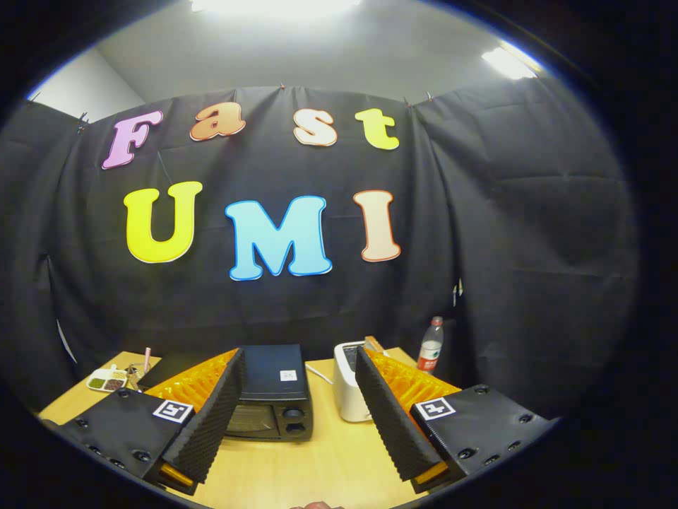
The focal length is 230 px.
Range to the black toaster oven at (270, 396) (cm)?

Estimated at 32.6 centimeters.

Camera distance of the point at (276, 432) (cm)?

32.9 centimeters.

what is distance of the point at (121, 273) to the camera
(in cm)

Around 59.7 centimeters.

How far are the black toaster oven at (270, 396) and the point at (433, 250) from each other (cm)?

The distance is about 90.7 centimeters.

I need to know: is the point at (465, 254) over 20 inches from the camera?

Yes

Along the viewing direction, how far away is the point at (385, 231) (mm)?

Somewhere near 991 millimeters.

